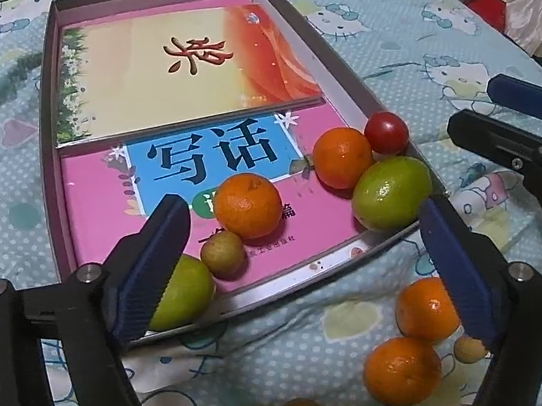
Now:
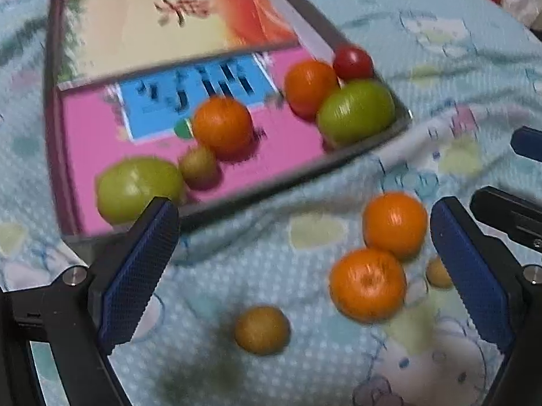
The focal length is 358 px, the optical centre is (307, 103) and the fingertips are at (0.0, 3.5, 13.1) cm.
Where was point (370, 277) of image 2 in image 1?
[403, 362]
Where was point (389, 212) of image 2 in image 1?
[425, 299]
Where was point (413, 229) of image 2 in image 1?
[447, 315]
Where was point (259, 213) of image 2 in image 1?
[295, 309]
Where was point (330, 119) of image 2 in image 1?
[367, 204]
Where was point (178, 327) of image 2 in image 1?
out of view
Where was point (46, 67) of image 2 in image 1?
[43, 118]
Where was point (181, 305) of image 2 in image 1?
[216, 405]
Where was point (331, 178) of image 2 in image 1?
[368, 269]
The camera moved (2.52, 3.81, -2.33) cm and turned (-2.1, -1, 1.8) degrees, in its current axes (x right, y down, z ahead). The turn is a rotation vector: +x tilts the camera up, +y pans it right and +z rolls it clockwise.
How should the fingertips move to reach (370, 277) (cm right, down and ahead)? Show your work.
Same point in image 1: (403, 362)
Lens distortion: too large to triangulate
Depth by eye ≈ 16.2 cm
Right of the camera ≈ 3.1 cm
Down from the camera ≈ 8.7 cm
From the fingertips = (right, down, depth) - fingertips = (3.1, 8.7, 16.2) - (0.0, 3.5, 13.1) = (3.1, 5.2, 3.1) cm
Is that point where the fingertips would close? no
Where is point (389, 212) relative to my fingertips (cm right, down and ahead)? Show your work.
Same point in image 1: (425, 299)
Lens distortion: too large to triangulate
Depth by eye ≈ 18.4 cm
Right of the camera ≈ 4.4 cm
Down from the camera ≈ 5.9 cm
From the fingertips = (right, down, depth) - fingertips = (4.4, 5.9, 18.4) - (0.0, 3.5, 13.1) = (4.4, 2.4, 5.3) cm
Is that point where the fingertips would close? no
